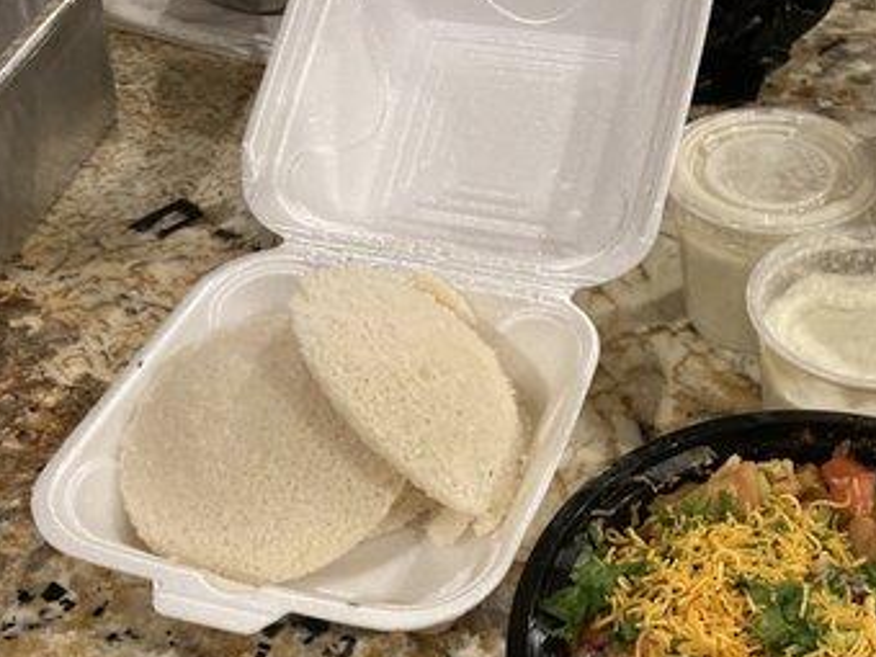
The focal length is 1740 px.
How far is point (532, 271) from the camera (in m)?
0.599
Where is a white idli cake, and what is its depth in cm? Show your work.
Location: (248, 462)
Opposite edges: (150, 387), (356, 542)
Span in the image = sqrt((356 - 150)^2 + (542 - 387)^2) = 258 px
True span ≈ 7.9 cm
Depth = focal length * true span / span in the image = 1740 * 7.9 / 258 = 53.3 cm
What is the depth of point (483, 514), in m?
0.532
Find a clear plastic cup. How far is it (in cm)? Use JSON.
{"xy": [872, 325], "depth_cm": 57.5}
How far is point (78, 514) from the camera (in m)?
0.523
